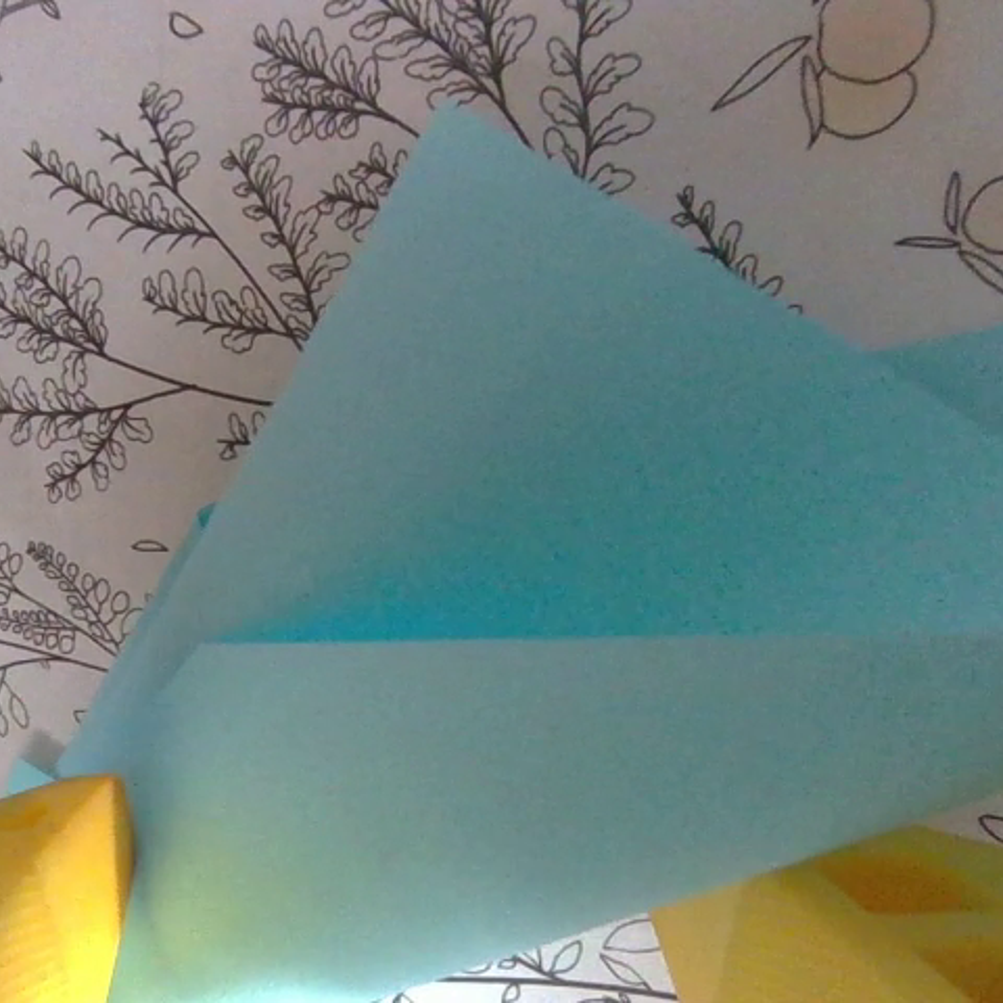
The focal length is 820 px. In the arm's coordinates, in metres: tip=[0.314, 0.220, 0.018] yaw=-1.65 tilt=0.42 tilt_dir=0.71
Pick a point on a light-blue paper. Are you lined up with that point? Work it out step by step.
Light-blue paper: pixel (607, 594)
Going straight down, the gripper lands at: (392, 811)
Offset right in the picture ≈ 0.024 m
Offset up in the picture ≈ 0.029 m
Picture right, in the arm's axes = (cos(yaw), sin(yaw)) = (cos(-1.65), sin(-1.65)) = (-0.079, -0.997)
Picture up, in the arm's axes = (-sin(yaw), cos(yaw)) = (0.997, -0.079)
Move = offset right × picture right + offset up × picture up = 0.024 × (-0.079, -0.997) + 0.029 × (0.997, -0.079) = (0.027, -0.026) m
New position = tip + move = (0.314, 0.220) + (0.027, -0.026) = (0.341, 0.194) m
Distance to move = √(0.027² + (-0.026)²) = 0.037 m
Lined up (within 0.02 m)? 0.037 ≥ 0.02, so no
